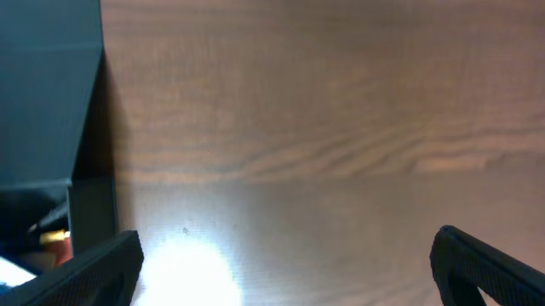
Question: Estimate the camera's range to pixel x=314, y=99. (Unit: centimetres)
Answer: 35.6 cm

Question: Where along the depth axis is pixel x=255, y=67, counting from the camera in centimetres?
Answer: 35.3 cm

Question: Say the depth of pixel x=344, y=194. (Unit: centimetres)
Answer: 35.9 cm

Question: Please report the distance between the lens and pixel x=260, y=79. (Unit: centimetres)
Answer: 35.4 cm

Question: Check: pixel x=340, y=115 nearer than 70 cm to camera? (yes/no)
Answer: yes

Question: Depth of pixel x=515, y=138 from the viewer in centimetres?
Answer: 36.6 cm

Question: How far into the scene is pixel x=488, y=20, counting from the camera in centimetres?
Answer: 36.3 cm

